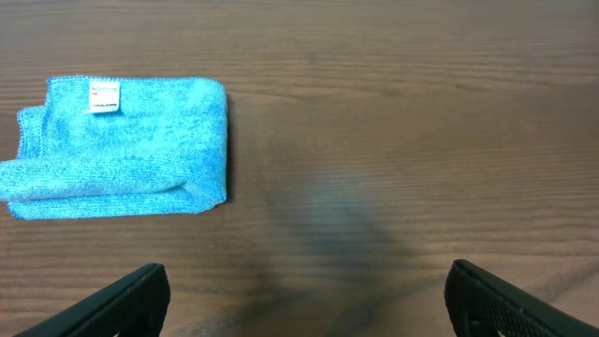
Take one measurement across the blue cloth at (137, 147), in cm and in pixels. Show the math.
True size ≈ 16.2 cm
Endpoints: (20, 147), (226, 147)
Size in pixels = 226 - 20 = 206 px
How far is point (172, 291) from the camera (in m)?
0.20
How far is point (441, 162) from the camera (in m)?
0.26
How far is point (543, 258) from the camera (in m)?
0.21
